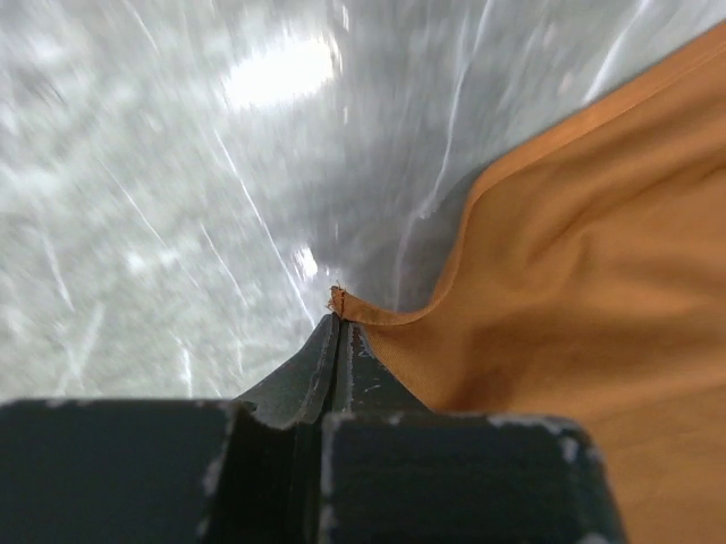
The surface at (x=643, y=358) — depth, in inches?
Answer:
~7.5 in
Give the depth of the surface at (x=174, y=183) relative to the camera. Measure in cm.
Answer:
~16.5 cm
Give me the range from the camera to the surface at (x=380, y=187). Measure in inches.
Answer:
~6.4 in
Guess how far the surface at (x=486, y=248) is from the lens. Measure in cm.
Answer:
~17.2 cm
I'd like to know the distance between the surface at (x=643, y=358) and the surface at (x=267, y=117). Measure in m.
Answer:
~0.184 m
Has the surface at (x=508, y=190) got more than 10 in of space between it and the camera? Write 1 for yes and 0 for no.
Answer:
0
